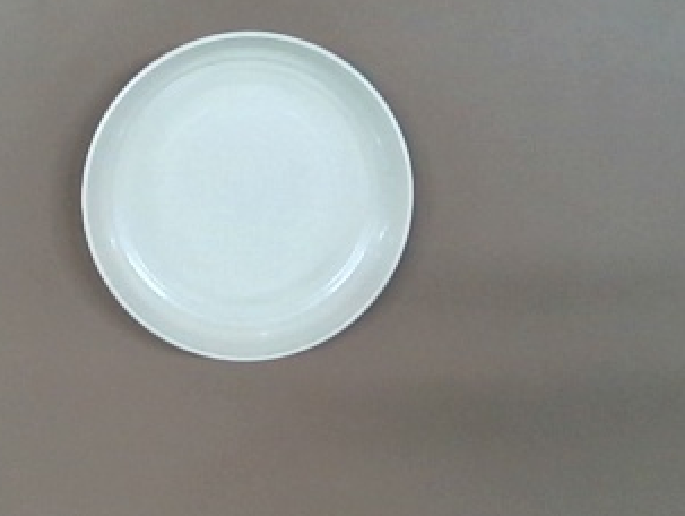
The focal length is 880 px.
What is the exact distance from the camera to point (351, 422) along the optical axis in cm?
58.9

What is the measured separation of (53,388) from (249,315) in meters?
0.138

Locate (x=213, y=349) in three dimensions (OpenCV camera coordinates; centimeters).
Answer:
(-8.1, 5.7, 54.1)

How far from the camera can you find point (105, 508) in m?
0.573

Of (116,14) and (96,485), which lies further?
(96,485)

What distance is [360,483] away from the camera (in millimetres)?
599

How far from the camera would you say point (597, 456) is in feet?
2.042

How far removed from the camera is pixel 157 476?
22.60 inches

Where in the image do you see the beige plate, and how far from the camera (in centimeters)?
(247, 195), 54.2 centimeters

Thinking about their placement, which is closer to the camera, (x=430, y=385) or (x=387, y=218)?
(x=387, y=218)

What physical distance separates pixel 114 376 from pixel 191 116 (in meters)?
0.175

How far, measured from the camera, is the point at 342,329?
54.9 centimetres

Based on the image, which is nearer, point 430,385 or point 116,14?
point 116,14

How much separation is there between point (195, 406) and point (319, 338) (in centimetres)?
9.7

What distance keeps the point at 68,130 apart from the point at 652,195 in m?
0.369

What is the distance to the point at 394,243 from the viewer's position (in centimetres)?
54.5

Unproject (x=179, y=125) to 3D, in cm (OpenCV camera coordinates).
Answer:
(-9.9, -8.0, 52.4)

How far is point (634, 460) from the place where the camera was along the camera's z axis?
62.8cm
